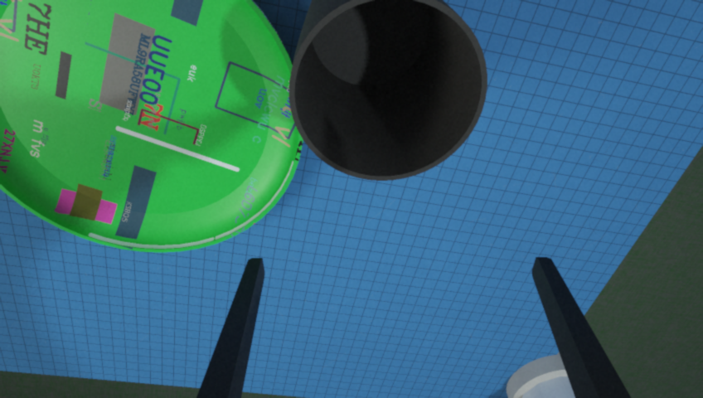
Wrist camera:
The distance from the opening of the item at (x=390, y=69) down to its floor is 10 cm.
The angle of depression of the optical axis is 56°.
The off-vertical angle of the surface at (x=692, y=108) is 90°.
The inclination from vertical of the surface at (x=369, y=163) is 1°.
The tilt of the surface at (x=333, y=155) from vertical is 1°.
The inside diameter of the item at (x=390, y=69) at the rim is 8 cm.
